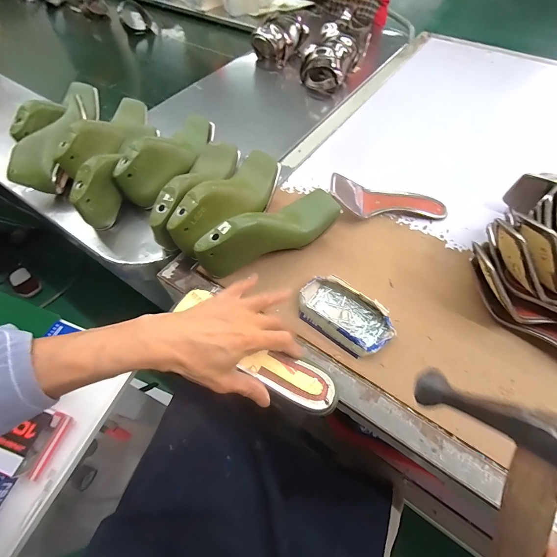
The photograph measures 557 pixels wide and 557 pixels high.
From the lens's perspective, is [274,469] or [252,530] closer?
[252,530]

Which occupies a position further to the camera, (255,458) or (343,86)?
(343,86)

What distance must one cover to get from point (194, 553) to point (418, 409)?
1.170 ft

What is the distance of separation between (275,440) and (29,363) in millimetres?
419

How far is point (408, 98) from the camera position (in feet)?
2.426

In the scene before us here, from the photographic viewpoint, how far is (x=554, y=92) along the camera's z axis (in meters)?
0.780

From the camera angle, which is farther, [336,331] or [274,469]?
[274,469]

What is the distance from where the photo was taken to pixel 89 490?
670 mm

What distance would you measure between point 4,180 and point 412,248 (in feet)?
4.122

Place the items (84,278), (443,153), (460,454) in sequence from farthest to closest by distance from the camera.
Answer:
(84,278), (443,153), (460,454)

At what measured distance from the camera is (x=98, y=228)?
0.525m

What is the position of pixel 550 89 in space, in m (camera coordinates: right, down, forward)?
(0.726, -0.503, 0.785)

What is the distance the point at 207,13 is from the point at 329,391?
1.352 meters

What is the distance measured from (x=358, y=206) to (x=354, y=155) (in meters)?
0.172

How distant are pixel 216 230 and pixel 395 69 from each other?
77.0cm

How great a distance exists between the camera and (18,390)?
0.227 meters

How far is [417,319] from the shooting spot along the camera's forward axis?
0.425 metres

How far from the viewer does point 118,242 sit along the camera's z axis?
0.539 m

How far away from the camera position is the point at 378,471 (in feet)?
1.736

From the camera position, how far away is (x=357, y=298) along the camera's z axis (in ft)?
1.440

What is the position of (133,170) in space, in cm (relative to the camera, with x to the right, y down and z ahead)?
(-24.9, -18.5, 50.5)

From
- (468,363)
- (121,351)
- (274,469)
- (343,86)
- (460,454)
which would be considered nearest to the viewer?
(121,351)

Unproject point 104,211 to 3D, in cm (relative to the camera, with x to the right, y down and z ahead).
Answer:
(-30.2, -11.6, 51.2)
